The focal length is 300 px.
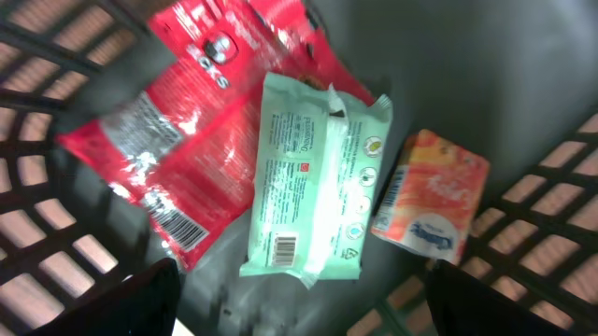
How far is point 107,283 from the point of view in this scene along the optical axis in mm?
171

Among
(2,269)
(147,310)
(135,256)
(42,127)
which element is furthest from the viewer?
(135,256)

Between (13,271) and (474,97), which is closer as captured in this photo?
(13,271)

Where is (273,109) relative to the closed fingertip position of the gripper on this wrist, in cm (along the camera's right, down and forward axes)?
(-1.4, -6.5, 6.5)

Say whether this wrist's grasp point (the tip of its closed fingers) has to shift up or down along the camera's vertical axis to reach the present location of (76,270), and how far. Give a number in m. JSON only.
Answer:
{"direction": "down", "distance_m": 0.021}

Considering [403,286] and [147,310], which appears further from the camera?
[403,286]

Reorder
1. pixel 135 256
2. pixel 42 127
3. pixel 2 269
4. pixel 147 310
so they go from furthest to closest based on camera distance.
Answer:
1. pixel 135 256
2. pixel 42 127
3. pixel 2 269
4. pixel 147 310

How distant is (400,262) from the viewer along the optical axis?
21.7 cm

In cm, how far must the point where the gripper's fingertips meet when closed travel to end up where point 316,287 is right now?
13.7

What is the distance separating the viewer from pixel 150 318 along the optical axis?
0.081 m

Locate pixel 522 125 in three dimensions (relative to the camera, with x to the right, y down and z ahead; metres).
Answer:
(0.163, -0.032, 0.221)

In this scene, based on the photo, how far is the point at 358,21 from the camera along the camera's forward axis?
7.96 inches

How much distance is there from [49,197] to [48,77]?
0.069m

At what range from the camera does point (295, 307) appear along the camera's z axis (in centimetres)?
22.2

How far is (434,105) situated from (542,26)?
0.321ft

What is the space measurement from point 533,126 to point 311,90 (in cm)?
17.3

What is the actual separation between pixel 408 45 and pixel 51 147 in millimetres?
236

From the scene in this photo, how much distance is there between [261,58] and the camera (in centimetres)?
17.7

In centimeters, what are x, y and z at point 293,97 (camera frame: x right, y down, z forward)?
(-0.4, -3.8, 16.2)

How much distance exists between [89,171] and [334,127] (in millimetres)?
156

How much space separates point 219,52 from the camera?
6.73 inches

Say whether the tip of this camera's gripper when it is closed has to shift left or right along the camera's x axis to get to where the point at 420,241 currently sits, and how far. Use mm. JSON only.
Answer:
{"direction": "right", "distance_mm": 75}

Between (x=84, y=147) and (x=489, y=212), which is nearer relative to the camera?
(x=84, y=147)

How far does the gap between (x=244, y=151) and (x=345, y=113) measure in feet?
0.207

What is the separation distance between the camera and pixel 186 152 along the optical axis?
6.83 inches

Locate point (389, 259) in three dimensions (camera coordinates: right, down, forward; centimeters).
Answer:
(6.3, 6.6, 21.8)

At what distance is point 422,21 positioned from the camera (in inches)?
8.17
